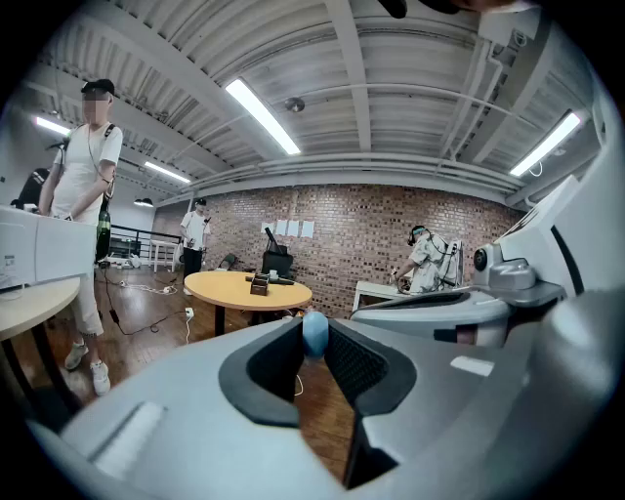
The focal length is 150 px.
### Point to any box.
(259, 284)

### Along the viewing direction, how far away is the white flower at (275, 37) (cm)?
The camera can't see the white flower from here.

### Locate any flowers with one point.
I don't see the flowers anywhere in the frame.

